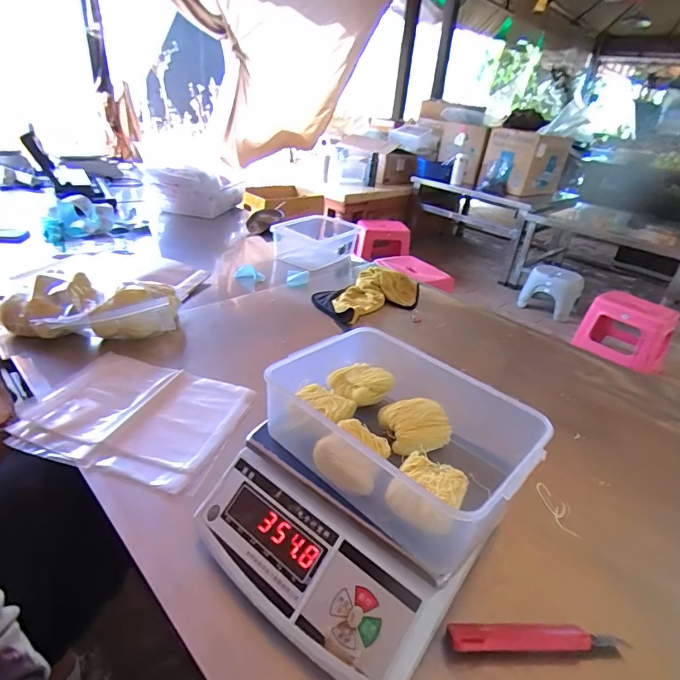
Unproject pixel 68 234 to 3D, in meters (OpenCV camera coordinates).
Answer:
(-0.748, -0.290, 1.182)

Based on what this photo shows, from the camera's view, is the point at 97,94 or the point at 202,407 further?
the point at 97,94

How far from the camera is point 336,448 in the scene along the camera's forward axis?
1.452ft

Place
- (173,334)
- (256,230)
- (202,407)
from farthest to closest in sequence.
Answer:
(256,230)
(173,334)
(202,407)

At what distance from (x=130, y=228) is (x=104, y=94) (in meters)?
0.658

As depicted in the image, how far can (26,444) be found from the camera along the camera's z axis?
1.888 ft

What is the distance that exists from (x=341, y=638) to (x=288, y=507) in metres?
0.130

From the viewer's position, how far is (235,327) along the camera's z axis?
3.376ft

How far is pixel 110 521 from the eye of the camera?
1.708 ft

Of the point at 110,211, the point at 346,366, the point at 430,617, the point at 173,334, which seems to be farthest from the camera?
the point at 110,211

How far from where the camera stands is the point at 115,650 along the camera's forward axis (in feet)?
2.503

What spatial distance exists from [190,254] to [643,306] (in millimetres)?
2065

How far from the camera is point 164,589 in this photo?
458 millimetres

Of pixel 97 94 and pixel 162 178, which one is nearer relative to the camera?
pixel 162 178

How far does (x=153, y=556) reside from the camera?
1.610ft

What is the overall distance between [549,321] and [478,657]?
7.708ft

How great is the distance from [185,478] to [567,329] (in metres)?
2.353

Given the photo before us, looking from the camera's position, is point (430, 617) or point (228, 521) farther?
point (228, 521)

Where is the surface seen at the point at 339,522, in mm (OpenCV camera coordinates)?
(-1, 185, 435)

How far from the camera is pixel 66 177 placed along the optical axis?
5.009 feet

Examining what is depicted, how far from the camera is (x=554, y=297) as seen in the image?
2.532m

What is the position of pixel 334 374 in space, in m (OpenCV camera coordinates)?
(-0.007, 0.046, 0.561)

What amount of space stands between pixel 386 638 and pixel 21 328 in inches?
30.76
